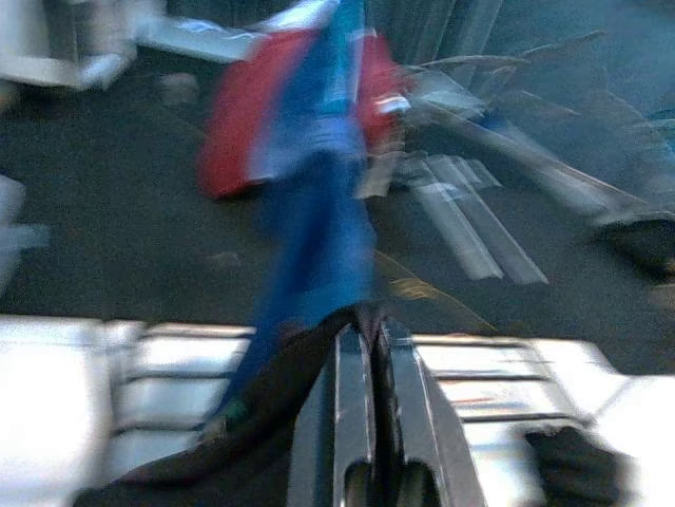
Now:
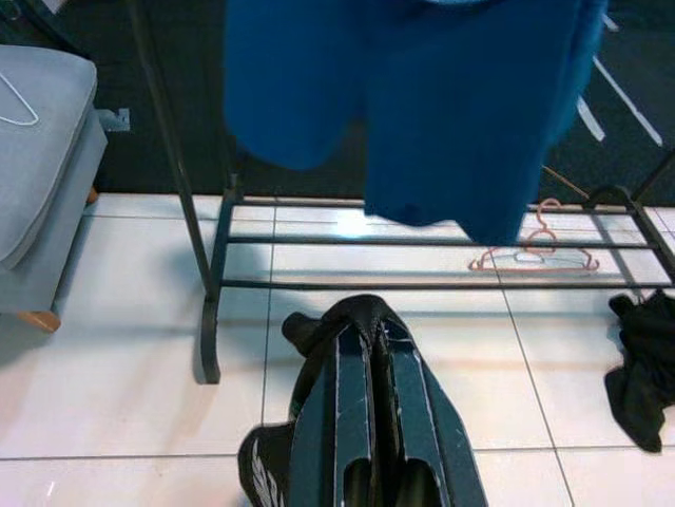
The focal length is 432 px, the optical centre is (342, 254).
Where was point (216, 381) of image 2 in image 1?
out of view
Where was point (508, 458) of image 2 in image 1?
out of view
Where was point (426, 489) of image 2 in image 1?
on the gripper
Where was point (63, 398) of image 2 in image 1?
out of view
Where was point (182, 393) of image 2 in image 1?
out of view
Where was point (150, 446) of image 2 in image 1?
out of view
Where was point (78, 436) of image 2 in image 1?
out of view
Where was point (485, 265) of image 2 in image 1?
hidden
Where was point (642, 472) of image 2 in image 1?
out of view
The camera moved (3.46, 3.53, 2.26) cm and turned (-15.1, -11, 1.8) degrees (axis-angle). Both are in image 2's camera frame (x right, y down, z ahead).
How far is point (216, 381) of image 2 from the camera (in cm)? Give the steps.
In image 1: out of view, so can't triangulate
Depth by eye: about 81.2 cm
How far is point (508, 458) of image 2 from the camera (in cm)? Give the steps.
In image 1: out of view, so can't triangulate
Depth by eye: about 82.3 cm
